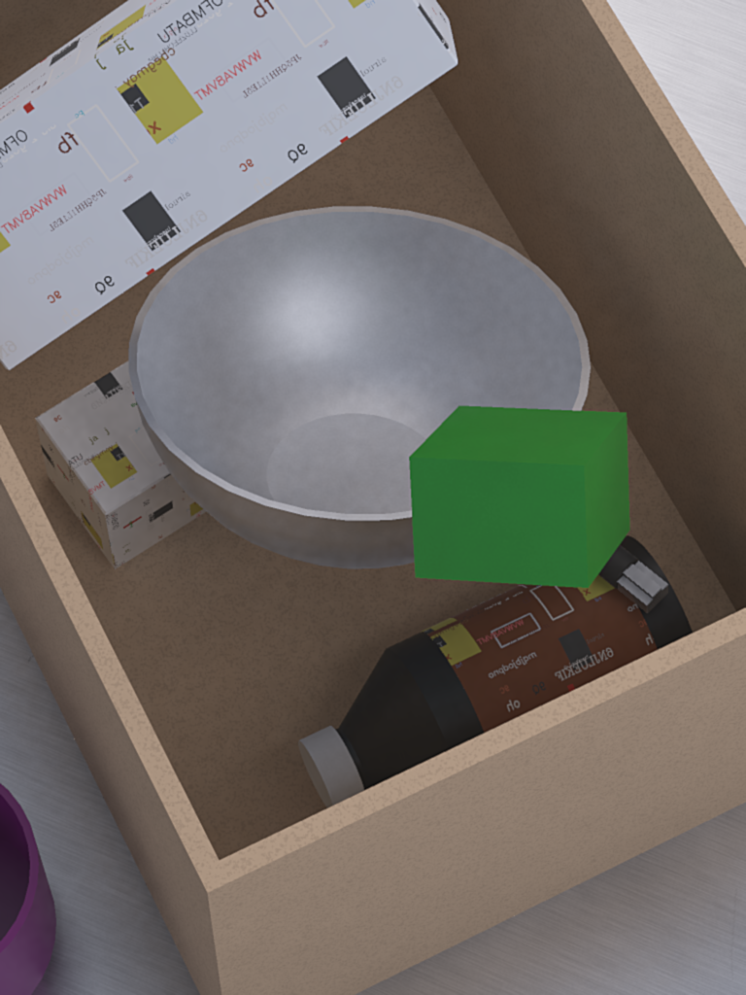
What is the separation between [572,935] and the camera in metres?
1.196

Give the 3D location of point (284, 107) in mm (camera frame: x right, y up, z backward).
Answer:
(-29, 129, -1055)

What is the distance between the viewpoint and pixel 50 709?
1228 millimetres

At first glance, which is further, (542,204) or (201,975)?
(542,204)

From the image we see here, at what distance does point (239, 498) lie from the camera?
109.6 cm

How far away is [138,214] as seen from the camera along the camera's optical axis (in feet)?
3.497

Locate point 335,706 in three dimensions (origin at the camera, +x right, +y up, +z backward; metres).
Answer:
(-0.014, -0.081, -1.227)

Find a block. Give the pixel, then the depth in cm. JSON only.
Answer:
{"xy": [520, 496], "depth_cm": 102.4}

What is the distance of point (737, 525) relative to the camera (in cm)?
119.3

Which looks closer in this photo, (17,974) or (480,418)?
(480,418)

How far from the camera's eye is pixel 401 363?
1.217 m

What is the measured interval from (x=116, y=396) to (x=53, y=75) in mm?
177

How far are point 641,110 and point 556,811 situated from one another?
242 mm

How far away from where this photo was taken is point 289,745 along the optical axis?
1.220 meters

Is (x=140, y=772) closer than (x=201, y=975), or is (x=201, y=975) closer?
(x=140, y=772)

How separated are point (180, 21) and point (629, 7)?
1.171 feet

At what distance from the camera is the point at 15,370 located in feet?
4.202

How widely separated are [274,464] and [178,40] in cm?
20.1
